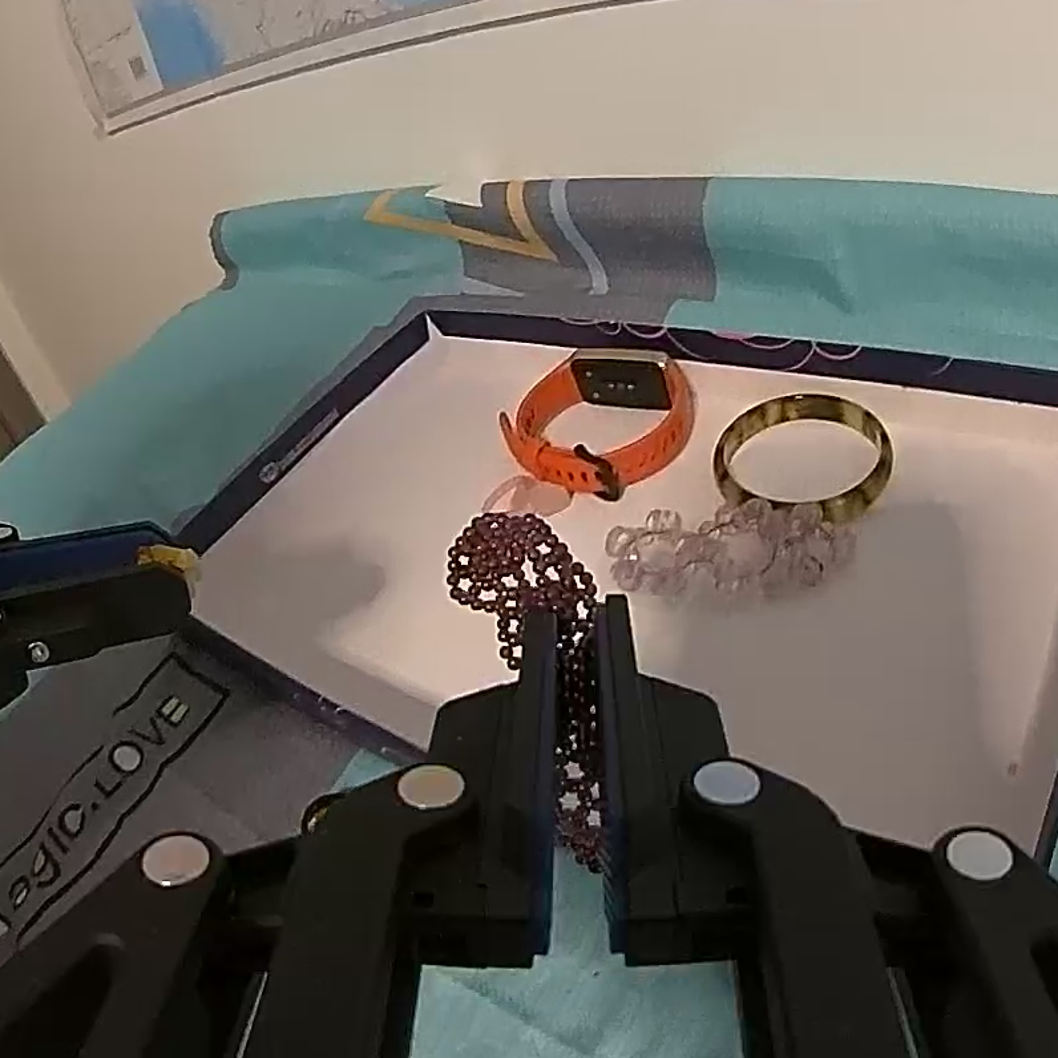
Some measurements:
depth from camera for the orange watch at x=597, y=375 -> Close to 32.3 cm.
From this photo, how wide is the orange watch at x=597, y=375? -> Looks like 6.9 cm.
